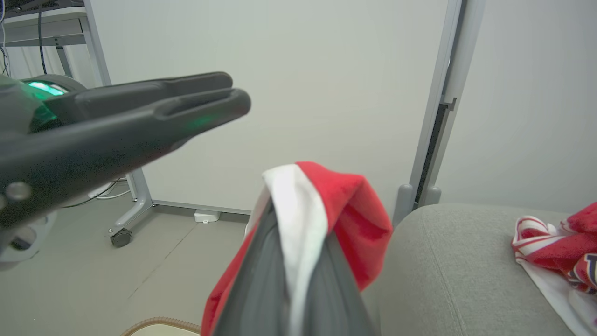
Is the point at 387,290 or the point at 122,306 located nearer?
the point at 387,290

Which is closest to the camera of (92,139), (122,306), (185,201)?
(92,139)

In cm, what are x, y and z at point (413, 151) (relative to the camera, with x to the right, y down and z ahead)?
(33.3, -4.5, 64.6)

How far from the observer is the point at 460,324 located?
238mm

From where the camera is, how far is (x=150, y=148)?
0.067 m

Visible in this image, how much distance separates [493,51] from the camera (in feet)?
1.650

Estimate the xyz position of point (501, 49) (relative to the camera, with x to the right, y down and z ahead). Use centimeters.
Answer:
(47.2, -27.1, 49.7)

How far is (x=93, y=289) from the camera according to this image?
0.638m

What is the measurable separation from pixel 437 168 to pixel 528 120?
0.239 m

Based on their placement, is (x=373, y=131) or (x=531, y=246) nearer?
(x=531, y=246)

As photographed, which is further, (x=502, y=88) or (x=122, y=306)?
(x=122, y=306)

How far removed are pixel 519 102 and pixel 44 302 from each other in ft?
4.479

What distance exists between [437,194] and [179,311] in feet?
2.609

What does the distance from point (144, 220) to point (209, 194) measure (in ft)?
1.055

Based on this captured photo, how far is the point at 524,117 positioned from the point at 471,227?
41.7 centimetres

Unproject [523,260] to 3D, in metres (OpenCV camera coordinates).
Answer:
(0.283, 0.116, 0.269)

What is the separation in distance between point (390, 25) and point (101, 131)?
24.81 inches

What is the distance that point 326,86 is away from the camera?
2.007 feet

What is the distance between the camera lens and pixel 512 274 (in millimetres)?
264

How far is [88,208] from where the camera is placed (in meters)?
0.991

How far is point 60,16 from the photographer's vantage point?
699 millimetres

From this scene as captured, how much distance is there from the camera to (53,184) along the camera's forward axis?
5.6cm

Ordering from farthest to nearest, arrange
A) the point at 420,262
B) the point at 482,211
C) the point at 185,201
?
the point at 185,201 → the point at 482,211 → the point at 420,262
